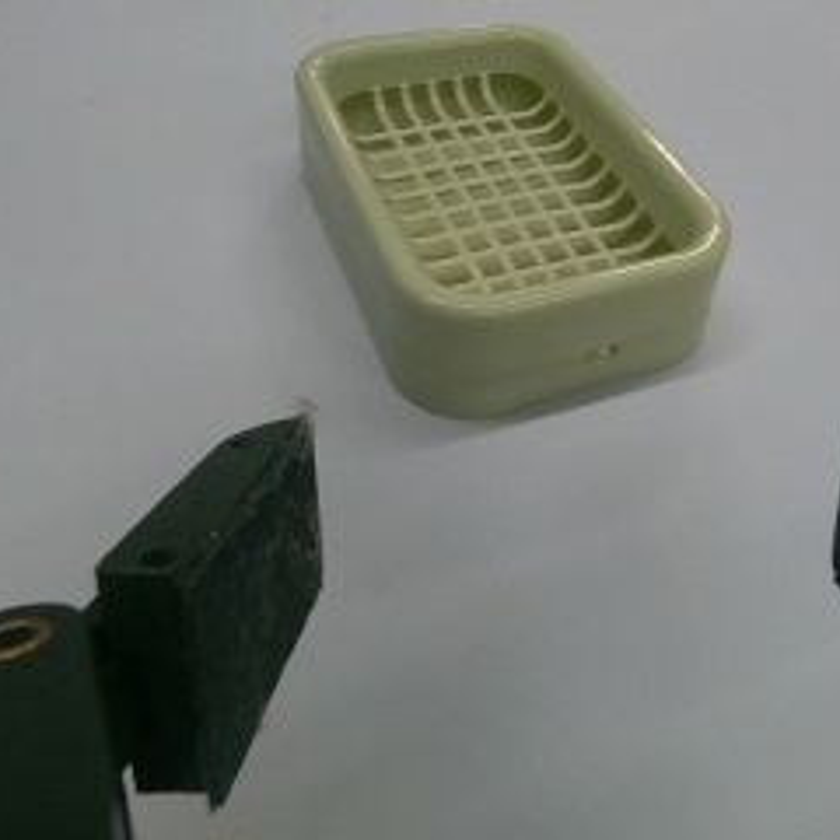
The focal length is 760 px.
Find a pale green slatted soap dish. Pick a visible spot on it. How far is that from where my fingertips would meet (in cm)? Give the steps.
Where the fingertips would meet: at (565, 470), depth ≈ 11.4 cm
Pale green slatted soap dish: at (530, 232), depth ≈ 20.4 cm
Forward = object depth - fingertip depth = 20.4 - 11.4 = 9.0 cm
Right of the fingertips ≈ -0.2 cm
Down from the fingertips ≈ -5.8 cm
Distance = √(forward² + right² + down²) = √(9.0² + (-0.2)² + (-5.8)²) = 10.7 cm
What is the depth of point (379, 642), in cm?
14.5
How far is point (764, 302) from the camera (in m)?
0.216
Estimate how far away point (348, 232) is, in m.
0.191
